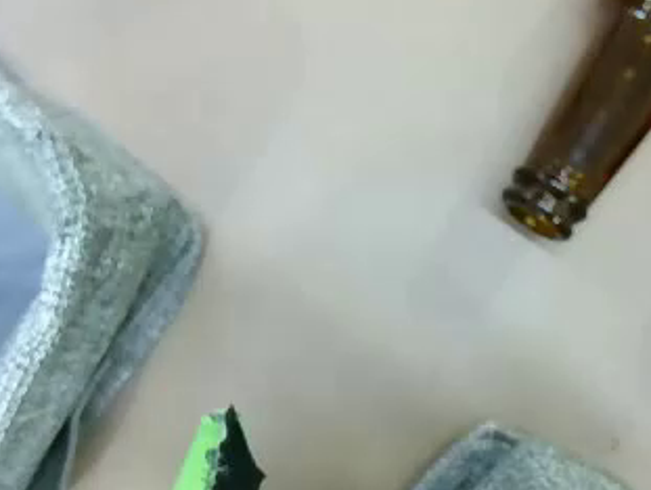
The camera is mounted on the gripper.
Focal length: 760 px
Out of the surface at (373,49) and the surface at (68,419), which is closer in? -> surface at (68,419)
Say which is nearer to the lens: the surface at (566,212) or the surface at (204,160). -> surface at (566,212)
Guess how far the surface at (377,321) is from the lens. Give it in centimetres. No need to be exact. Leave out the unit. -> 25
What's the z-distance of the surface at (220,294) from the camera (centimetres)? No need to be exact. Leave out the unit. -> 25
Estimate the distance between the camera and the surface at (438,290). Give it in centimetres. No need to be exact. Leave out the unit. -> 25
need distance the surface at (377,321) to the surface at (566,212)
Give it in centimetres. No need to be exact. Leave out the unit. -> 7
